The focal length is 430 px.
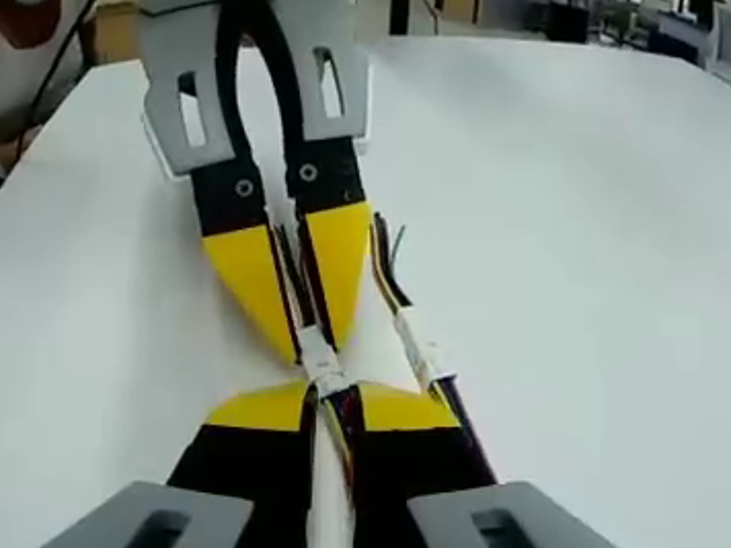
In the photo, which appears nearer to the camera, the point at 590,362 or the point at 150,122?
the point at 150,122

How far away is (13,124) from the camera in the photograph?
526 mm

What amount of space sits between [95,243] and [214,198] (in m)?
0.110

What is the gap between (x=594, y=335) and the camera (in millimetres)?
169

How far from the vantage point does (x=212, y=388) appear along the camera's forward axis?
14.2cm

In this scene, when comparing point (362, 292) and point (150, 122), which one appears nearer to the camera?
point (150, 122)

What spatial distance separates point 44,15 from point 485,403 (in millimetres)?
767

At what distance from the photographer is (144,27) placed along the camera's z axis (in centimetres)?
11.7

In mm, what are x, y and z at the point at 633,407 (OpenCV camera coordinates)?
(104, 56, 141)

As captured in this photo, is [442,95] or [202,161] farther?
[442,95]

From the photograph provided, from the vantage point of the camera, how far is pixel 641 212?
0.242 m

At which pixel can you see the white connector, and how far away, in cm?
(319, 362), 14.2 cm

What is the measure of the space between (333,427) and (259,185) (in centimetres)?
8.1

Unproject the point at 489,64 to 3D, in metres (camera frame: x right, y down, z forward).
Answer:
(0.158, -0.247, 0.468)

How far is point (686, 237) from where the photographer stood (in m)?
0.224

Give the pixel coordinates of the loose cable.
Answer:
[413,337]

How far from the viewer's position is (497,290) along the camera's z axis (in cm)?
18.8

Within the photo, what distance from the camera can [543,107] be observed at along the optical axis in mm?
365

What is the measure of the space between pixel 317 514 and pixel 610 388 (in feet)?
0.382
